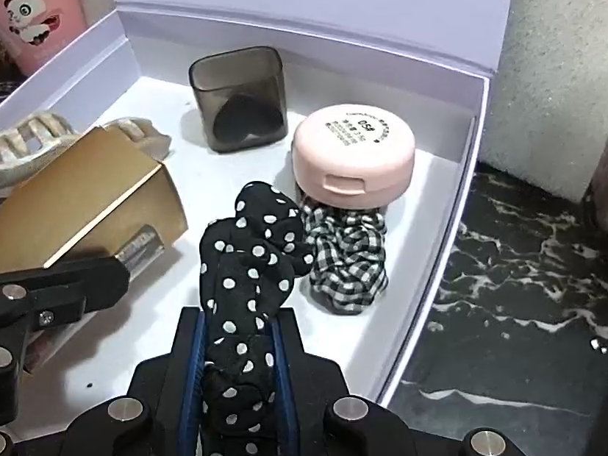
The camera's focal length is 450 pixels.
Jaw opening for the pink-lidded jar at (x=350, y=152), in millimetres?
47 millimetres

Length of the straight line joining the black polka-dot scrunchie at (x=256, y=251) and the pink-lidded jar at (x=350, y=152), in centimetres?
6.6 centimetres

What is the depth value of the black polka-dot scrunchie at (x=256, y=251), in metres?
0.118 metres

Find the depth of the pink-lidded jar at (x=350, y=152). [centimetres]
16.3 centimetres

